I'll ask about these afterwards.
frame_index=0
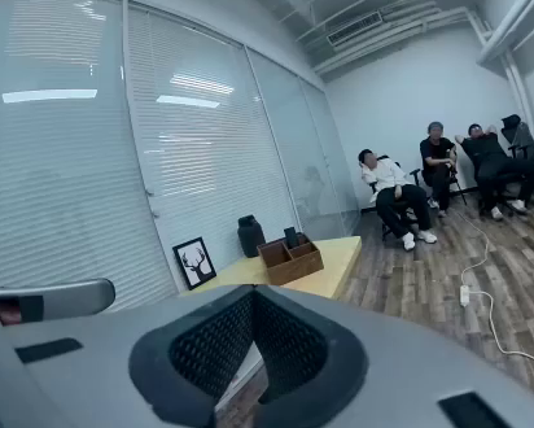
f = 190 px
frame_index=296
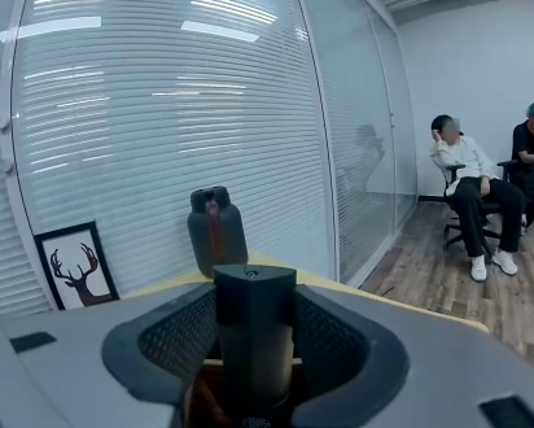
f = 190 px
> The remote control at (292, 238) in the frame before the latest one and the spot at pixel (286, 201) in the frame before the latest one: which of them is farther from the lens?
The spot at pixel (286, 201) in the frame before the latest one.
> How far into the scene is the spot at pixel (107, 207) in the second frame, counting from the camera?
0.40 m.
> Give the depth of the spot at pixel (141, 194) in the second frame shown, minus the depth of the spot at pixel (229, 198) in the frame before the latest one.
-0.70 m.
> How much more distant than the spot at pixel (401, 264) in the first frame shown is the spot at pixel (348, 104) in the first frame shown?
1.38 m.
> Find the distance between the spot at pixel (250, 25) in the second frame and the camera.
0.54 m.
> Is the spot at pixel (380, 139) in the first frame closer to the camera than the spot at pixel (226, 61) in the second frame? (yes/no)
No.
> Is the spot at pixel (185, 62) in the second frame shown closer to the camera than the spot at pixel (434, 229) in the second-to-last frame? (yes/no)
Yes.
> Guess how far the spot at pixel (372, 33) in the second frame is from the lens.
1.20 m.
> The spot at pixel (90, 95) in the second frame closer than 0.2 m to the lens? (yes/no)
No.
